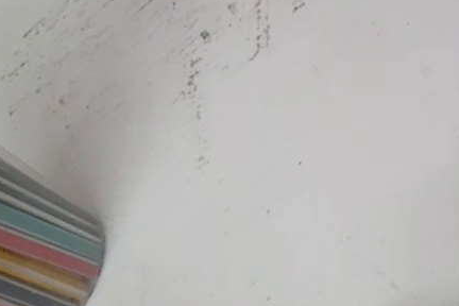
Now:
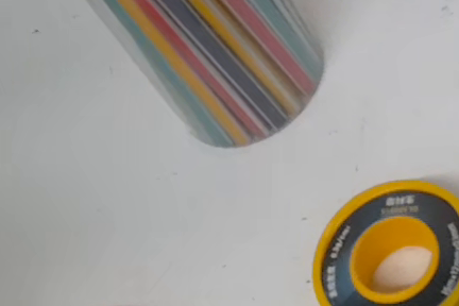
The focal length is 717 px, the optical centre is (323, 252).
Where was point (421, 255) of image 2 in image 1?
out of view
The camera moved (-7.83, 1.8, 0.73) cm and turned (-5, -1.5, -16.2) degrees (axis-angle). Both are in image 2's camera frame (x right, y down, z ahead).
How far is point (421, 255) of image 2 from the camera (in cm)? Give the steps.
Same point in image 1: out of view, so can't triangulate
Estimated depth ~ 23.2 cm
